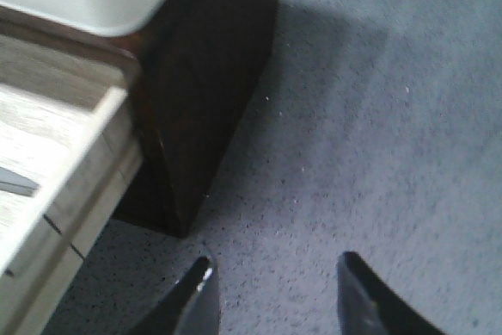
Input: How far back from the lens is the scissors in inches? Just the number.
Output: 9.5
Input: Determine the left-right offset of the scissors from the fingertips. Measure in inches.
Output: left 5.8
